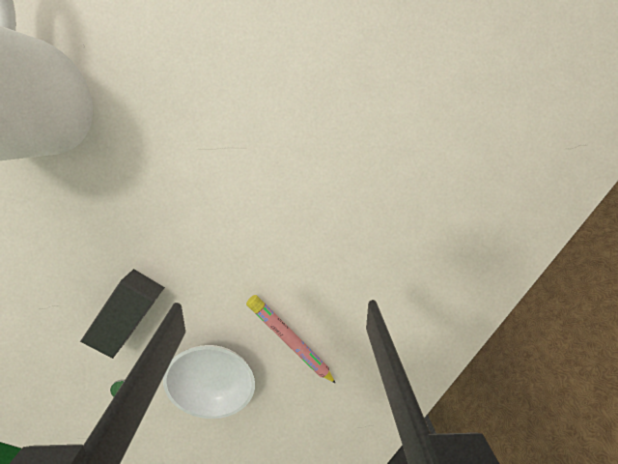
**Question:** If I'm looking through this camera, how far away is the bowl near column 209, row 382? Use cm. Format: JSON
**Answer:** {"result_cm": 28.9}

**Question:** I need to know which of the spot at column 444, row 322 and the spot at column 162, row 128 is farther from the camera. Format: JSON
**Answer:** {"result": "spot at column 444, row 322"}

**Question:** Quick one: the marker near column 289, row 337 or the spot at column 112, row 32, which is farther out from the camera? Format: JSON
**Answer:** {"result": "marker near column 289, row 337"}

**Question:** Tell me the distance between the camera and the spot at column 69, row 91. Use cm. Format: JSON
**Answer:** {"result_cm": 19.3}

**Question:** Tell me if the block near column 122, row 313 is nearer to the camera than 40 centimeters. Format: JSON
**Answer:** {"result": true}

**Question:** Identify the one closer to the camera: the spot at column 125, row 103 or the spot at column 540, row 381. Format: JSON
**Answer:** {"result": "spot at column 125, row 103"}

